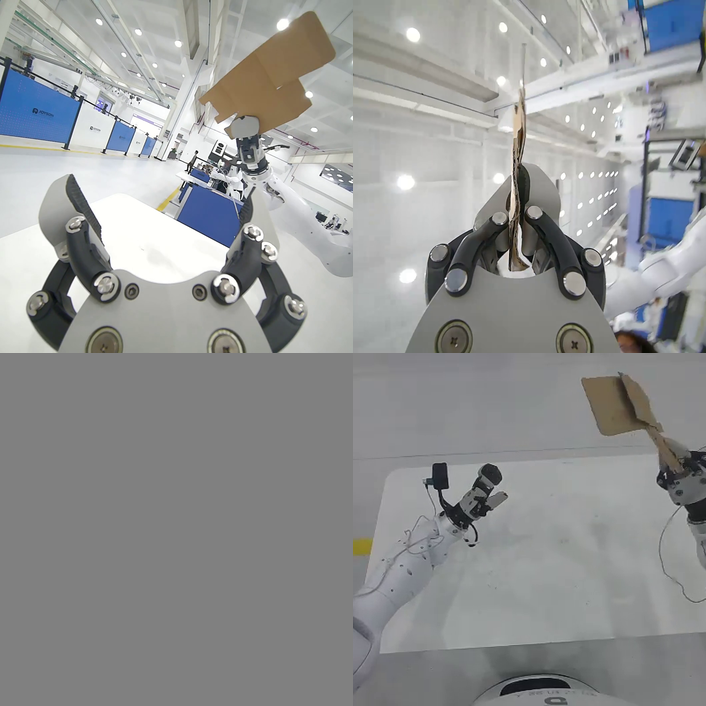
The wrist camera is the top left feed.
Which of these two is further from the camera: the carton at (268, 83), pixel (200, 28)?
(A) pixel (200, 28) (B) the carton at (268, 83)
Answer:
(A)
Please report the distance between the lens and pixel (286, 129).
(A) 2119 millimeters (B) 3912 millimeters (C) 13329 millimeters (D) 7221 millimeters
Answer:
(D)
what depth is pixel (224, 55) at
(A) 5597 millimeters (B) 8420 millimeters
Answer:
(A)
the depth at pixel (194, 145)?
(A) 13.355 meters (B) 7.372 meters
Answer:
(B)
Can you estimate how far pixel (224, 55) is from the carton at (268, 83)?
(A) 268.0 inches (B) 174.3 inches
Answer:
(A)
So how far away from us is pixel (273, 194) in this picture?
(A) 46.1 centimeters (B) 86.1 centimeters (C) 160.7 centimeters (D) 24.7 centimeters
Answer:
(A)
